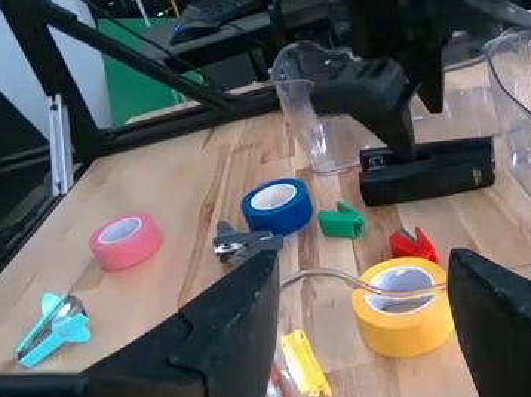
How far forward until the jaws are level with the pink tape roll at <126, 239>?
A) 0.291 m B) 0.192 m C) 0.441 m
A
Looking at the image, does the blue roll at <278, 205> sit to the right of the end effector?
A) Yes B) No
B
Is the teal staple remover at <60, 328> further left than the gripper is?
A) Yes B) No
A
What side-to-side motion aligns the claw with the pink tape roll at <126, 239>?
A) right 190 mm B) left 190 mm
B
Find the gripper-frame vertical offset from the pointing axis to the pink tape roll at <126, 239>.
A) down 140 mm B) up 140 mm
A
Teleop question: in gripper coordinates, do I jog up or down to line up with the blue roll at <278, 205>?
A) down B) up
A
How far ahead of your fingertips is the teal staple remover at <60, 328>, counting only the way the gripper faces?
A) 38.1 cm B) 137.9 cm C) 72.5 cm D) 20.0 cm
D
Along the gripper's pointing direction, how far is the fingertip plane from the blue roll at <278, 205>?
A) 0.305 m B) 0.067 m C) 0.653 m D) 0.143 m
A
